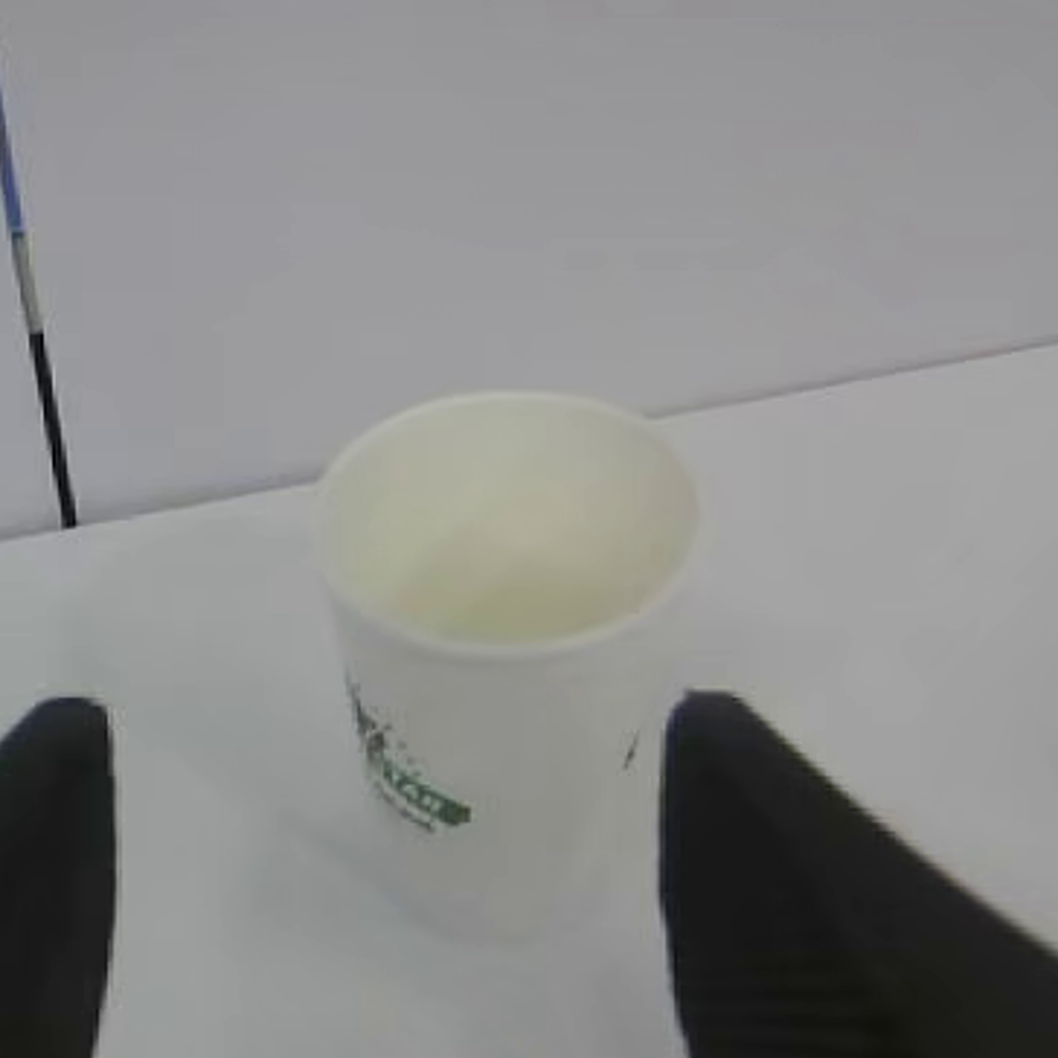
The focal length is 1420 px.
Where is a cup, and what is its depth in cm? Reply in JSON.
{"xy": [507, 533], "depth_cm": 35.9}
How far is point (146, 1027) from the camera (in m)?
0.340
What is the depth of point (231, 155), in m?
0.428
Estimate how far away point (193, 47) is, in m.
0.405
